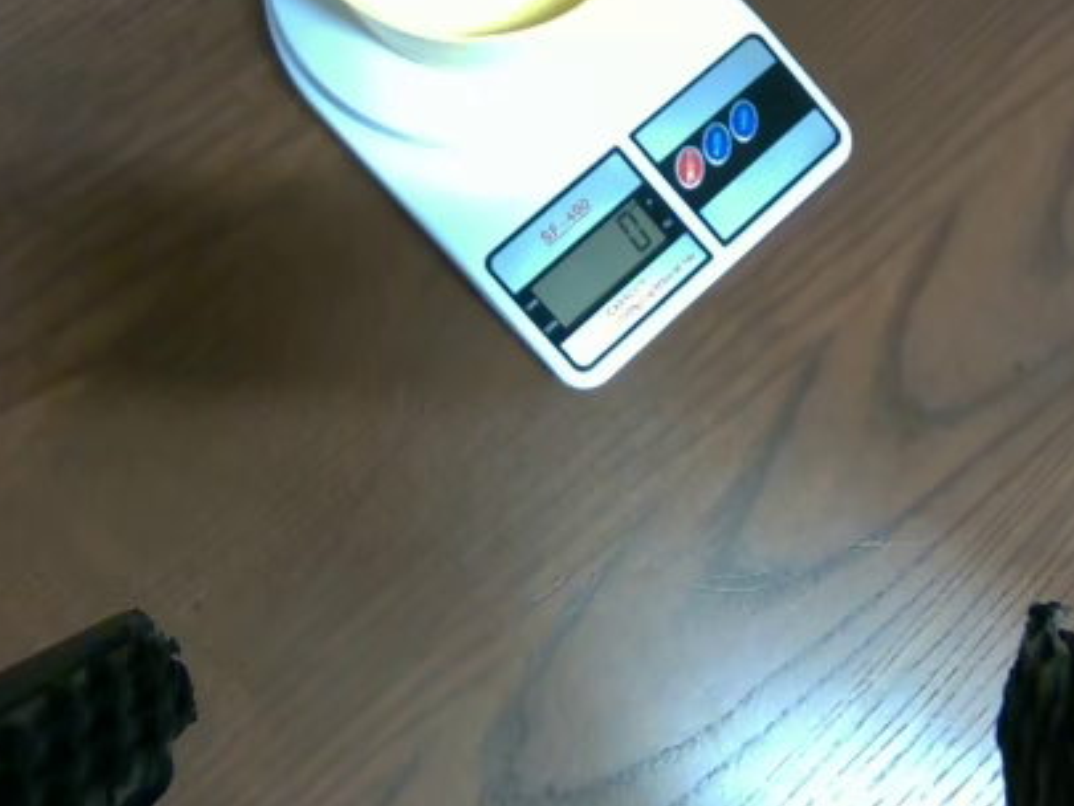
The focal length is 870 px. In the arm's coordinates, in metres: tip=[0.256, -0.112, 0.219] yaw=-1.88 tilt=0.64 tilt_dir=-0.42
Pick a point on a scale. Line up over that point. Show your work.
Scale: at (597, 163)
Going straight down, the gripper lands at: (548, 573)
Error right in the picture ≈ 0.014 m
Error up in the picture ≈ 0.149 m
Picture right, in the arm's axes = (cos(yaw), sin(yaw)) = (cos(-1.88), sin(-1.88)) = (-0.304, -0.953)
Picture up, in the arm's axes = (-sin(yaw), cos(yaw)) = (0.953, -0.304)
Move = error right × picture right + error up × picture up = 0.014 × (-0.304, -0.953) + 0.149 × (0.953, -0.304) = (0.138, -0.059) m
Target = tip + move = (0.256, -0.112) + (0.138, -0.059) = (0.394, -0.171) m
Distance to move = √(0.138² + (-0.059)²) = 0.150 m
Lined up to begin with (within 0.02 m)? 0.150 ≥ 0.02, so no
